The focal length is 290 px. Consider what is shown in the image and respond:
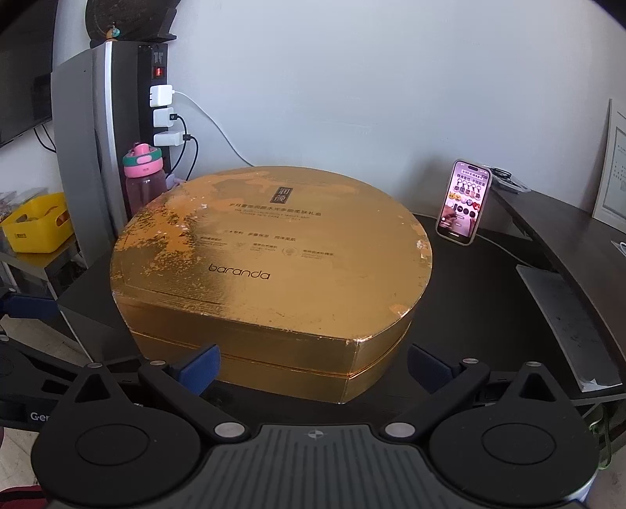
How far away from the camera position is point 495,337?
33.4cm

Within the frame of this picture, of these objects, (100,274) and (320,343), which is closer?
(320,343)

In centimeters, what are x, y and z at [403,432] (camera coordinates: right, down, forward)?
(1.9, 3.5, 5.6)

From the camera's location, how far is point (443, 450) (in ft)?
0.154

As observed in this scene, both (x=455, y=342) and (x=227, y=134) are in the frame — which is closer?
(x=455, y=342)

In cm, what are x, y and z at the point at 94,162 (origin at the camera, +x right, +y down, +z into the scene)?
(-47.0, -24.0, 45.0)

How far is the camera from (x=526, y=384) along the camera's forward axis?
6.9 centimetres

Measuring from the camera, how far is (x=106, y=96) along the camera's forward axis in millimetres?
379

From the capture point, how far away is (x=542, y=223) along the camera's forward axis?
13.69 inches

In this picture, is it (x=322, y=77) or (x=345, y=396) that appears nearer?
(x=345, y=396)

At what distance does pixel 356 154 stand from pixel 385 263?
402 millimetres

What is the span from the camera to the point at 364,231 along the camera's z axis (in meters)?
0.312

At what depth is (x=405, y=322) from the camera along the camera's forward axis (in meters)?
0.239

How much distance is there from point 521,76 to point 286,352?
2.272 ft

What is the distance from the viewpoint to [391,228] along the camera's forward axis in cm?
32.2

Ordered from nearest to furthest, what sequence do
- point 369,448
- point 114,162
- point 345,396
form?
point 369,448 < point 345,396 < point 114,162

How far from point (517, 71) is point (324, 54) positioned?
42.0cm

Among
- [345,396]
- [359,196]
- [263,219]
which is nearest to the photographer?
[345,396]

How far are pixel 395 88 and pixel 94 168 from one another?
2.131ft

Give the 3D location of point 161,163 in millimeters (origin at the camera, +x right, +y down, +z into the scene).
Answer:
(-257, -185, 409)

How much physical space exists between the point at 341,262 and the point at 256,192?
17.5cm

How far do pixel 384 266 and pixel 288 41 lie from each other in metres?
0.530

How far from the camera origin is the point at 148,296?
221mm
